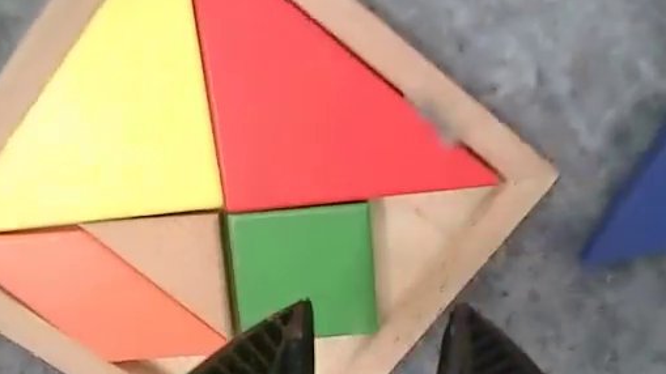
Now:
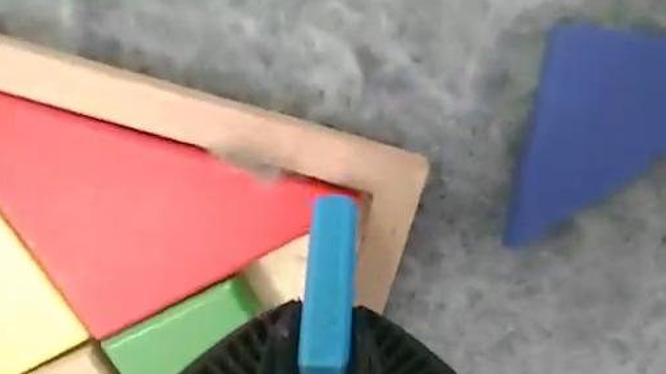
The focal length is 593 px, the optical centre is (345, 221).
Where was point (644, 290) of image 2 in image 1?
[657, 338]
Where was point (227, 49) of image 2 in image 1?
[437, 24]
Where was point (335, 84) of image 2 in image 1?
[509, 87]
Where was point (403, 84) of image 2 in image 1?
[556, 108]
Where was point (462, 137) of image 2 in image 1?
[580, 166]
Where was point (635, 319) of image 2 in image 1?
[642, 358]
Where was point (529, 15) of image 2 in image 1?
[664, 96]
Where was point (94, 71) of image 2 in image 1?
out of view
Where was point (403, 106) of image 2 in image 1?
[548, 124]
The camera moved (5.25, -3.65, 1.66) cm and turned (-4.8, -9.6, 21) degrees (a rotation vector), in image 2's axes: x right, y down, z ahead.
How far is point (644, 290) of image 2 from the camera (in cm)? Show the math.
Match in image 1: (657, 338)
Lens distortion: small
Without the rotation = (657, 338) rotated by (4.8, 9.6, -21) degrees = (809, 147)
Disparity in x = 809 - 644 = 165 px
Pixels from centre = 809 - 345 = 464 px
Depth = (focal length · move right - pixels from centre · move ahead) / disparity = (593 · 5.25 - 464 · 1.66) / 165 = (3113.25 - 770.24) / 165 = 2343.01 / 165 = 14.2 cm
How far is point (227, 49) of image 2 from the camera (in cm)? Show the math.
Match in image 1: (437, 24)
Lens distortion: small
Without the rotation = (437, 24) rotated by (4.8, 9.6, -21) degrees = (452, -79)
Disparity in x = 452 - 227 = 225 px
Pixels from centre = 452 - 345 = 107 px
Depth = (focal length · move right - pixels from centre · move ahead) / disparity = (593 · 5.25 - 107 · 1.66) / 225 = (3113.25 - 177.62) / 225 = 2935.63 / 225 = 13.0 cm
